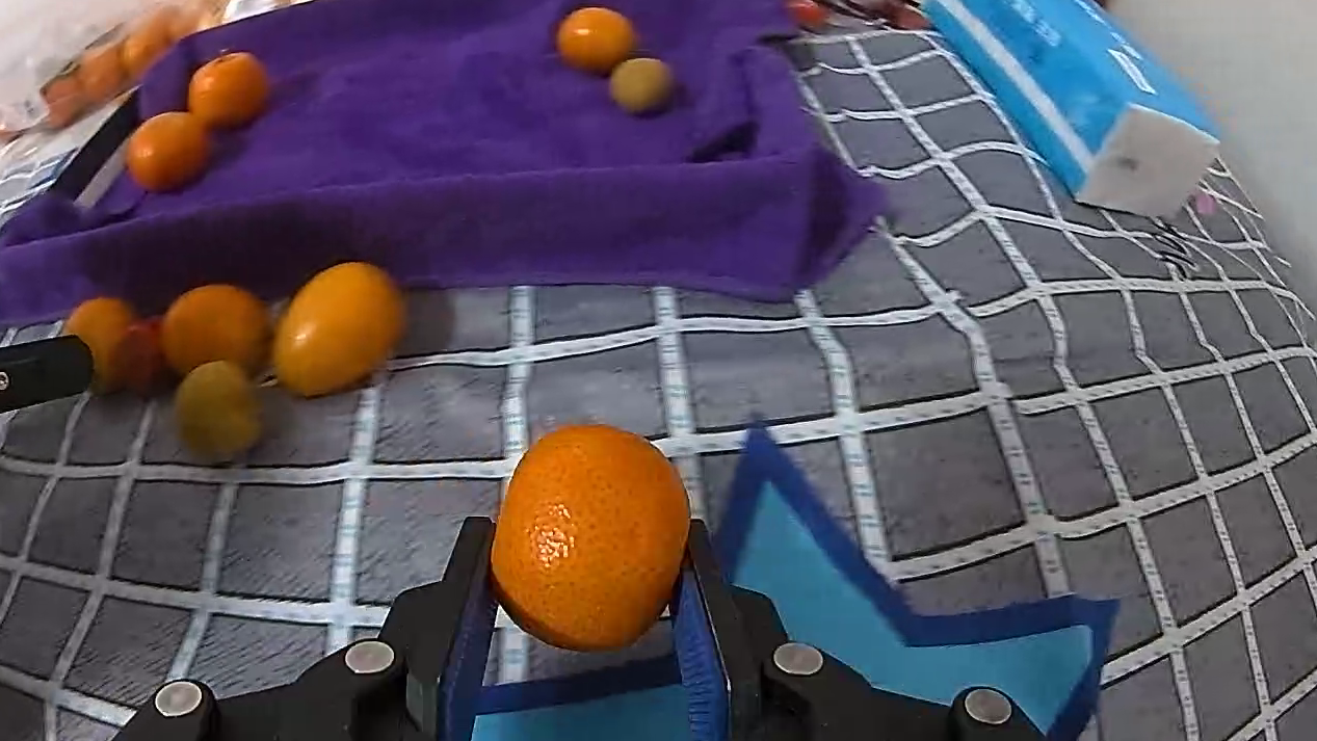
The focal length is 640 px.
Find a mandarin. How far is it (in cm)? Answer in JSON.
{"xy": [588, 535], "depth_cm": 9.4}
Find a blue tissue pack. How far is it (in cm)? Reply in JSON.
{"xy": [1070, 105], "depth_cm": 18.6}
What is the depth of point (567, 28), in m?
0.255
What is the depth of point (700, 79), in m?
0.236
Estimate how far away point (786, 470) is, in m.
0.149
